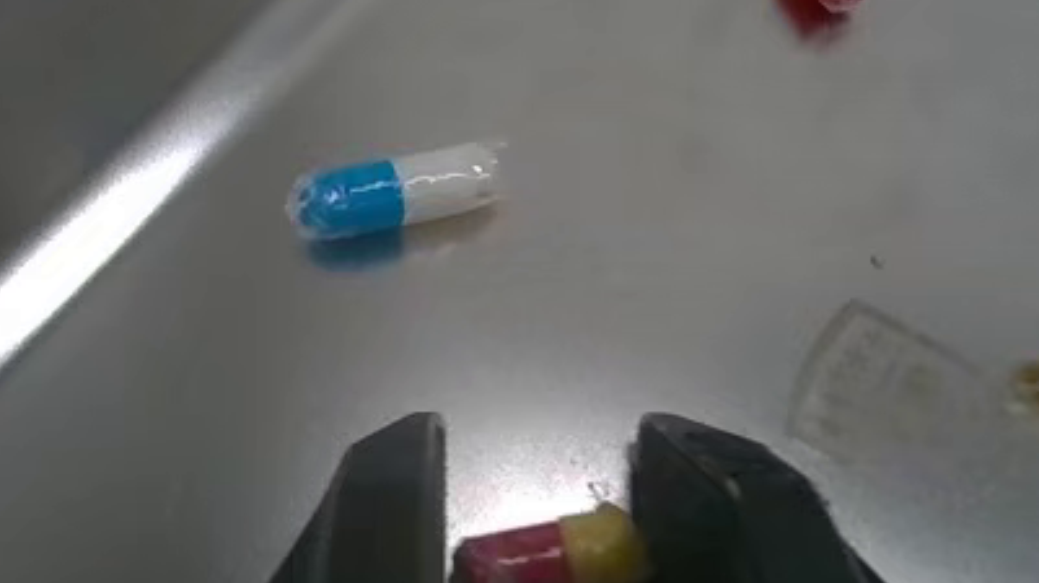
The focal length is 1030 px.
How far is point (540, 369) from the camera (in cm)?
10.7
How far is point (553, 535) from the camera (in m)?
0.10
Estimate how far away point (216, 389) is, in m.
0.10
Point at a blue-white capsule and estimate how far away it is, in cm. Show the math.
Position in the image: (371, 195)
Edges: (288, 212), (495, 174)
Span in the image = sqrt((495 - 288)^2 + (212 - 174)^2) = 210 px
Actual span: about 2.4 cm
Distance from the camera = focal length * actual span / span in the image = 1030 * 2.4 / 210 = 11.8 cm
